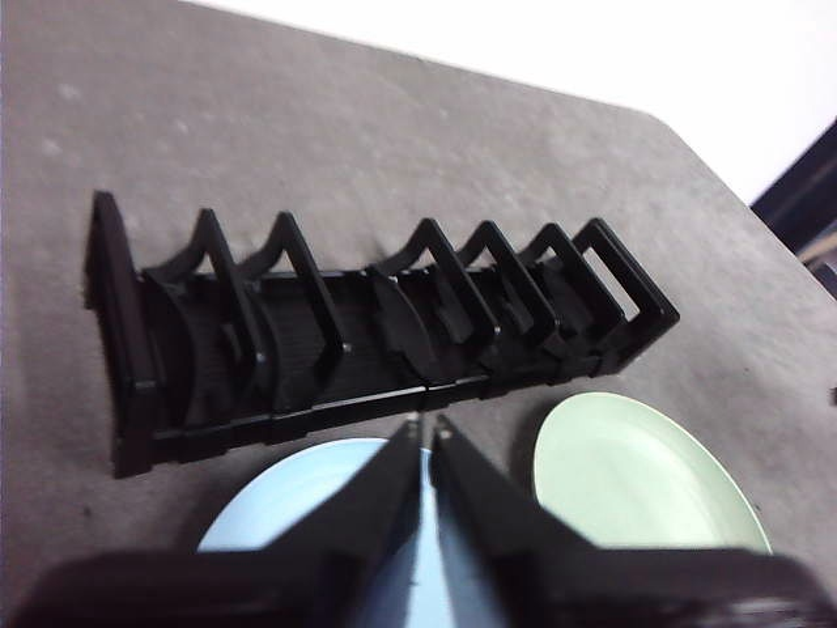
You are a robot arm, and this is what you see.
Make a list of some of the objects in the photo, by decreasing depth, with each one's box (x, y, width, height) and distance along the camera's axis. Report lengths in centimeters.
light green plate: [534, 392, 236, 161]; 44.2 cm
black dish rack: [86, 192, 593, 284]; 33.5 cm
light blue plate: [197, 438, 257, 190]; 30.6 cm

